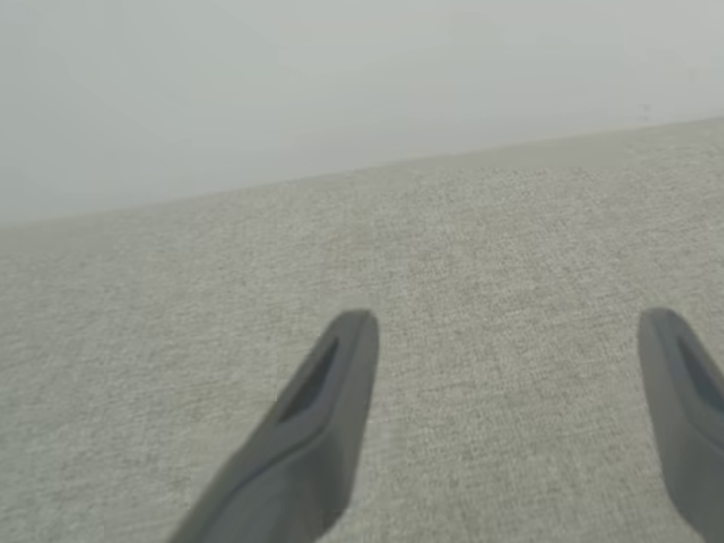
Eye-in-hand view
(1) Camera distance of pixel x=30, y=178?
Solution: The depth of pixel x=30, y=178 is 541 mm.
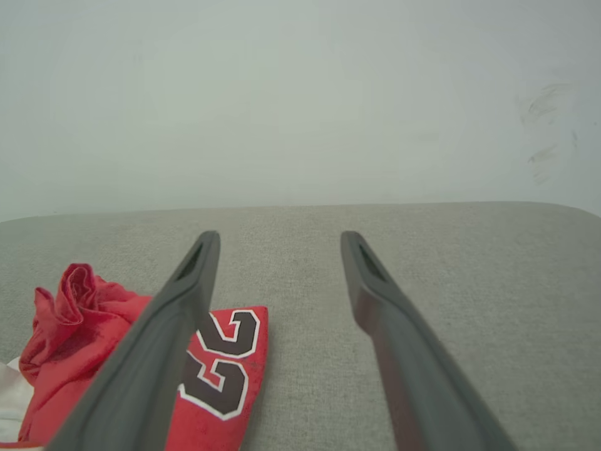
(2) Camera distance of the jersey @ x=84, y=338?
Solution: The depth of the jersey @ x=84, y=338 is 210 mm.
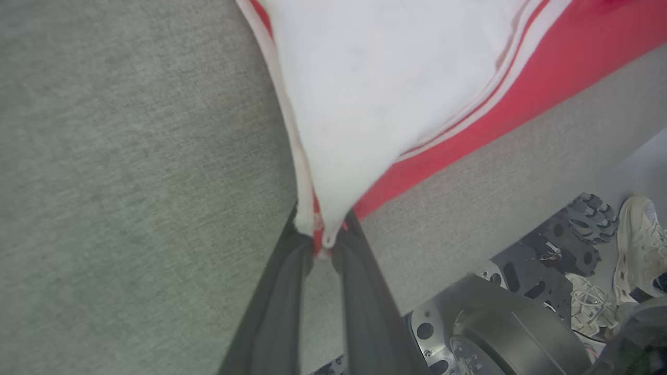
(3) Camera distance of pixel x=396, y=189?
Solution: The depth of pixel x=396, y=189 is 124 mm.
